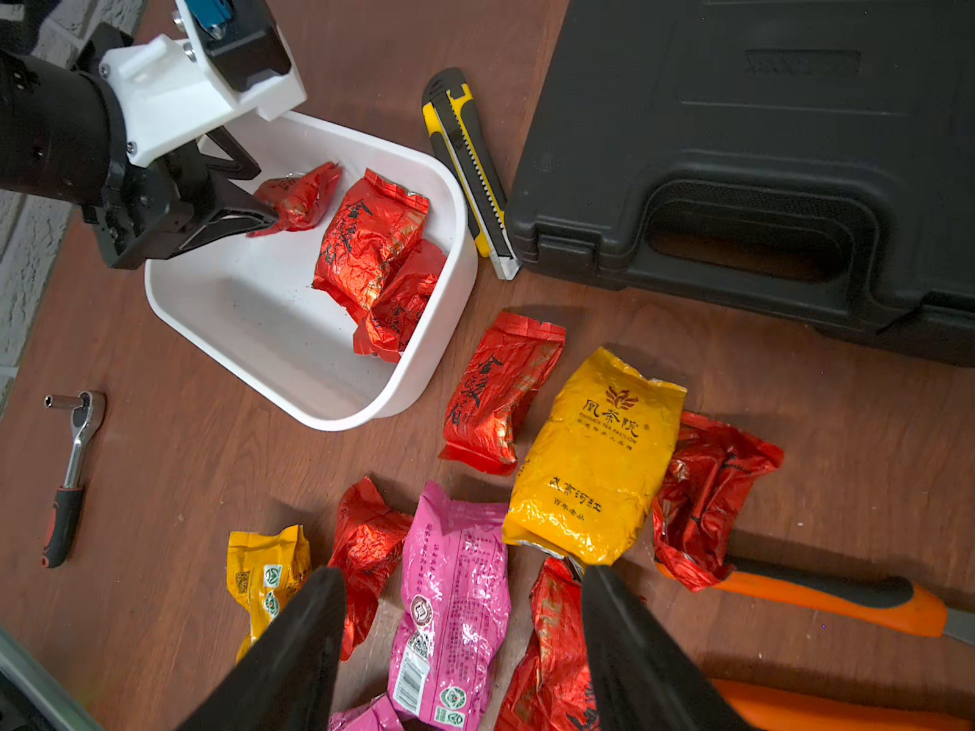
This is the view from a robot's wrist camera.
**Question:** The black hard case at pixel (787, 159) sits on which side of the fingers, left or right? Answer in a sentence.
**Answer:** In this image, the black hard case at pixel (787, 159) sits on the gripper's right.

**Question:** Report fingertip-to-white label at pixel (413, 678) range. I need it in inches. Answer in a sentence.
**Answer:** From the fingertips, the distance to the white label at pixel (413, 678) comes to 6.7 inches.

**Question:** Sideways and up-down adjustment to point the claw at the yellow-and-black utility knife at pixel (470, 165) in inches? Answer in a sentence.
**Answer:** The sideways and vertical offset from the gripper's axis to the yellow-and-black utility knife at pixel (470, 165) is 0.0 inches right and 2.9 inches up.

**Question:** Check the wrist cam and decide if the hand goes up or down to aim at the black hard case at pixel (787, 159). Answer in a sentence.
**Answer:** The gripper, to aim squarely at the black hard case at pixel (787, 159), must move in the image up.

**Question:** What's the z-distance of the yellow-orange foil sachet at pixel (596, 455) from the camera in inches? Answer in a sentence.
**Answer:** The yellow-orange foil sachet at pixel (596, 455) appears at a camera distance of 8.3 inches.

**Question:** Does the end effector need a leftward or rightward shift to align with the yellow-orange foil sachet at pixel (596, 455)? Answer in a sentence.
**Answer:** Horizontally, the yellow-orange foil sachet at pixel (596, 455) is offset from the gripper to the right.

